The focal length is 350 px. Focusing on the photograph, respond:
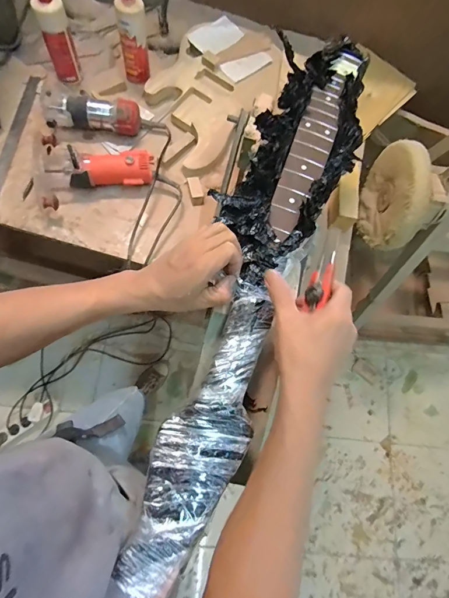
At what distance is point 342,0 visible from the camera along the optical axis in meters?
1.01

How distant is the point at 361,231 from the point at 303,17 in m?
0.69

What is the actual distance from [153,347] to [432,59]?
1370 millimetres

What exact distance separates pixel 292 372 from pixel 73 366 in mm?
1236

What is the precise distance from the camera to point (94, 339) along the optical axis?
1398 mm

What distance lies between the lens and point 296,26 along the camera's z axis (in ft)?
3.53

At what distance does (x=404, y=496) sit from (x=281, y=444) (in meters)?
1.35

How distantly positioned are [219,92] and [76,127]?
1.249 feet

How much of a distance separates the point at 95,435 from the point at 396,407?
1.29 metres

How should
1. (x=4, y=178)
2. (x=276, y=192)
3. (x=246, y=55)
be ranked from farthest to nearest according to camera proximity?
(x=246, y=55)
(x=4, y=178)
(x=276, y=192)

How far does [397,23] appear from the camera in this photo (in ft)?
3.41

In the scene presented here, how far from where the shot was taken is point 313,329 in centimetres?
35.3

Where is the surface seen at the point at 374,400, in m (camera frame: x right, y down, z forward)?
(0.626, 0.426, 1.446)

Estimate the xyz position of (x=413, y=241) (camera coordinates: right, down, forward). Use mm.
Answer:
(555, -168, 1013)

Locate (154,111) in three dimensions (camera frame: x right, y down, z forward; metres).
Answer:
(-0.188, -0.505, 0.931)

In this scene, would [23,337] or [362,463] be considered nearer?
[23,337]

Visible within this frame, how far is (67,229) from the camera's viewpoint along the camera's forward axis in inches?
30.63

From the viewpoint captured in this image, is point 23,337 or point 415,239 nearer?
point 23,337

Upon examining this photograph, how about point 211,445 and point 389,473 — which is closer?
point 211,445

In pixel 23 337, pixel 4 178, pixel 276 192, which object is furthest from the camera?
pixel 4 178

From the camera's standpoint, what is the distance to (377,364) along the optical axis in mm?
1486

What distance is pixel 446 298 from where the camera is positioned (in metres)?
1.43

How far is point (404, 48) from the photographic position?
1076 mm
